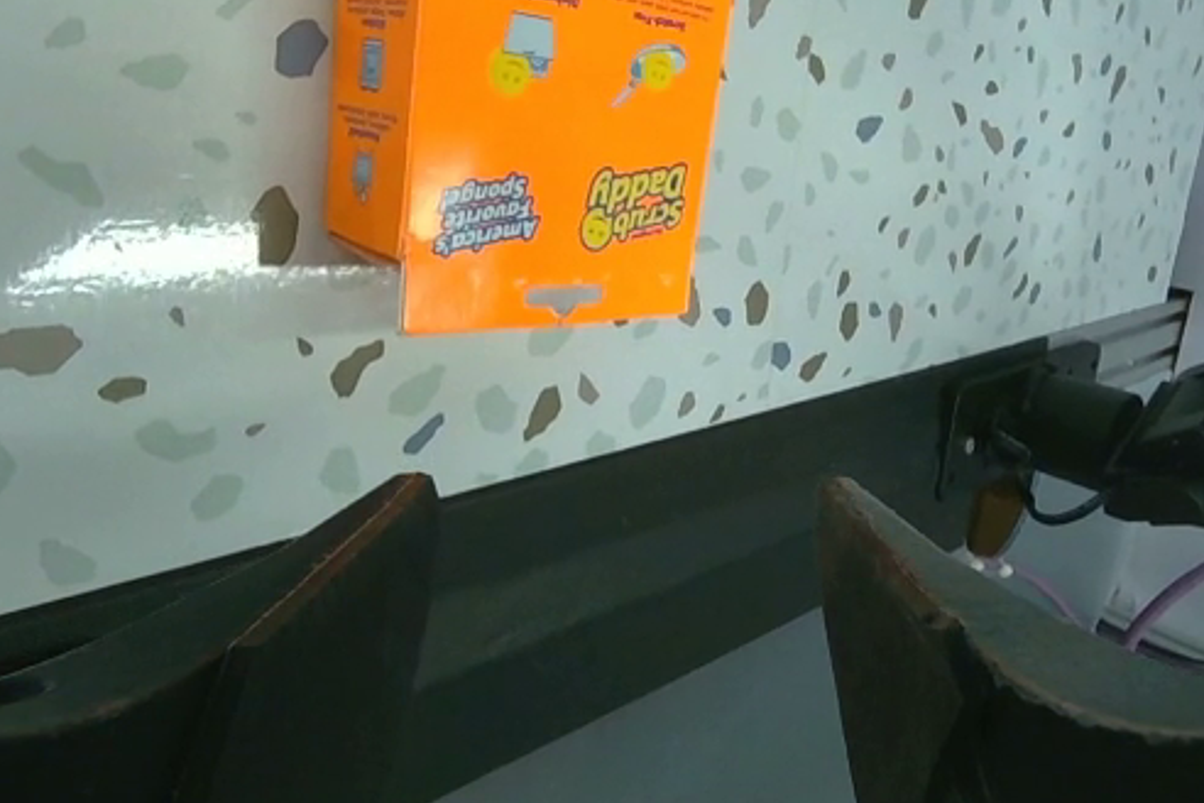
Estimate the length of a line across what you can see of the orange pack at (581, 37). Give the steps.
True size: about 10.8 cm
Opposite edges: (338, 19), (723, 49)
Apparent size = sqrt((723 - 338)^2 + (49 - 19)^2) = 386 px
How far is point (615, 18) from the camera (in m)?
0.250
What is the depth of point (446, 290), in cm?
23.7
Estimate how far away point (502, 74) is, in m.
0.232
